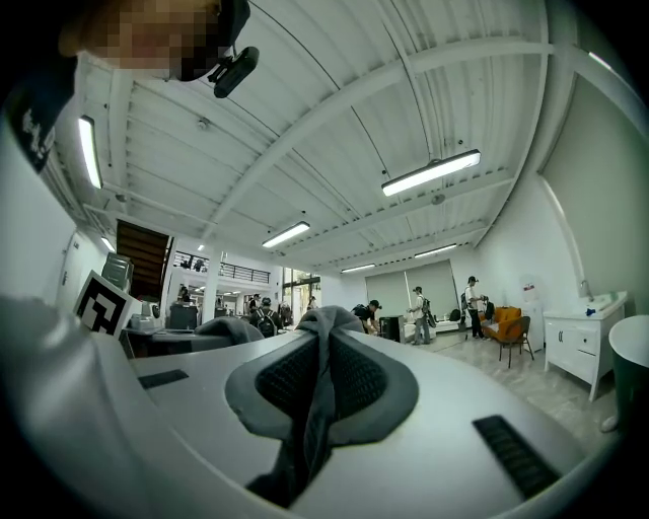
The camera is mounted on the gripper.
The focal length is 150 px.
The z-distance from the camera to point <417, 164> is 1.65 metres.
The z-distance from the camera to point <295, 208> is 2.51 metres.
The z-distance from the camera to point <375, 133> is 1.31 metres.
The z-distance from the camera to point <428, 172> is 1.35 metres.
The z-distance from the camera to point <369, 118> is 1.16 metres.
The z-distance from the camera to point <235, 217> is 2.62 metres.
